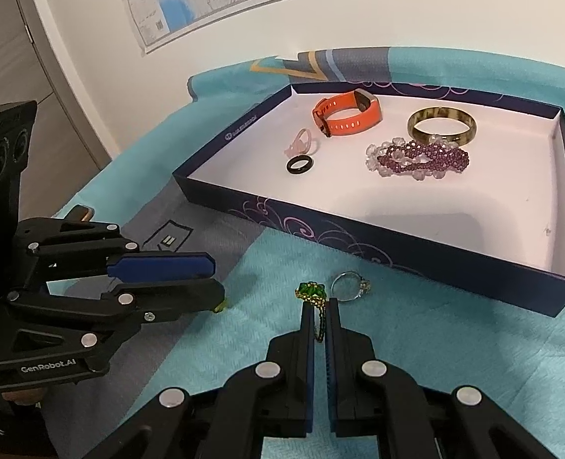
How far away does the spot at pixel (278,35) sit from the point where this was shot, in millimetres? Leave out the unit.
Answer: 408
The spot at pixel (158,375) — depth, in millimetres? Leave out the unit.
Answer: 159
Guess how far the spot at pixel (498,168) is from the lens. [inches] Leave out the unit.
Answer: 7.0
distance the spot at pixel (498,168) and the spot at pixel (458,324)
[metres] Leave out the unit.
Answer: 0.130
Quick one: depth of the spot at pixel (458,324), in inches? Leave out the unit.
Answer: 4.8
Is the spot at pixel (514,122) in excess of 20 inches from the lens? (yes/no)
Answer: no
